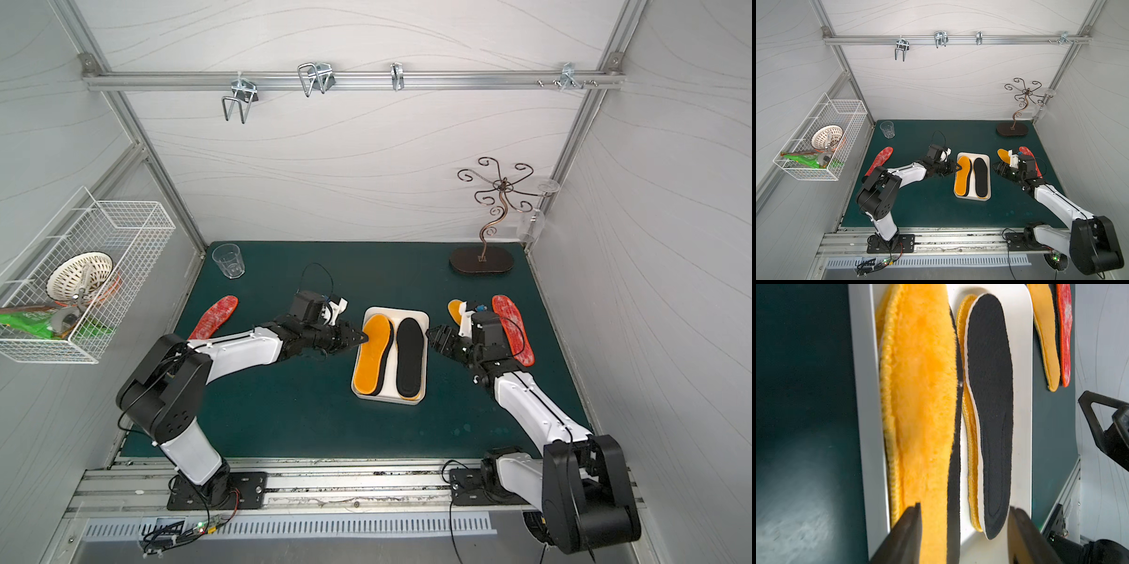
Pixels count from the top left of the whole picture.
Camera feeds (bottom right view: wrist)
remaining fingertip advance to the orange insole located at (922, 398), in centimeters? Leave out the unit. 5.4
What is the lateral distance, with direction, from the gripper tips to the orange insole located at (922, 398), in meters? left by 0.027
